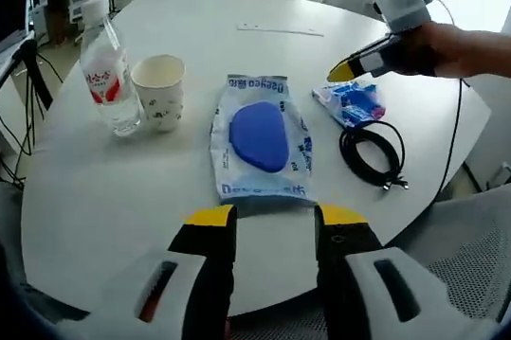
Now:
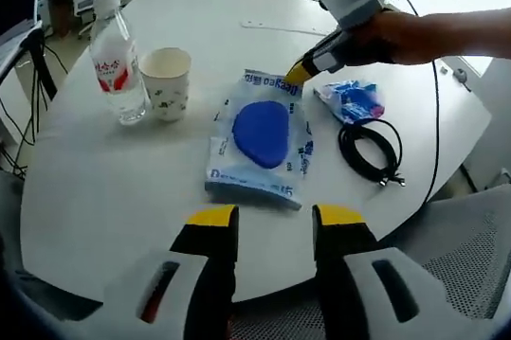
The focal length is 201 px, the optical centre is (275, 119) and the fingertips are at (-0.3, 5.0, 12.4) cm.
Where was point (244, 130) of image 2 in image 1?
[241, 135]
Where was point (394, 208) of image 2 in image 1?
[398, 212]
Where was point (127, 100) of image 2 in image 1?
[120, 111]
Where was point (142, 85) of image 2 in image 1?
[135, 95]
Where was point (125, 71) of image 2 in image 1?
[117, 82]
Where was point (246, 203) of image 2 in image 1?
[247, 210]
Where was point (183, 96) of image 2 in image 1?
[178, 105]
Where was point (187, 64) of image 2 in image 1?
[180, 72]
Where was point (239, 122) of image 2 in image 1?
[235, 127]
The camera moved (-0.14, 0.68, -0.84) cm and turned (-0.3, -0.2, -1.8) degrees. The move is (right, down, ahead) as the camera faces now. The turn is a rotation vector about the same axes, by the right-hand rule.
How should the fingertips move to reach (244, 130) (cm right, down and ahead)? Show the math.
In image 1: (241, 135)
Lens distortion: small
With the camera's turn undone = (241, 135) rotated by (0.3, 0.2, 1.8) degrees = (241, 133)
Shift in x = 241 - 244 = -3 px, too small to triangulate
Estimated depth: about 25.6 cm
Right of the camera: about -4.1 cm
Down from the camera: about 1.3 cm
From the fingertips = (right, down, depth) - fingertips = (-4.1, 1.3, 25.6) - (-0.3, 5.0, 12.4) = (-3.8, -3.7, 13.2) cm
Between the fingers? no
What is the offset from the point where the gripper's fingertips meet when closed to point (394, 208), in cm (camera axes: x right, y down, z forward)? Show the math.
In image 1: (398, 212)
Lens distortion: too large to triangulate
Estimated depth: about 22.9 cm
Right of the camera: about 17.0 cm
Down from the camera: about 12.7 cm
From the fingertips = (right, down, depth) - fingertips = (17.0, 12.7, 22.9) - (-0.3, 5.0, 12.4) = (17.3, 7.7, 10.5) cm
Between the fingers? no
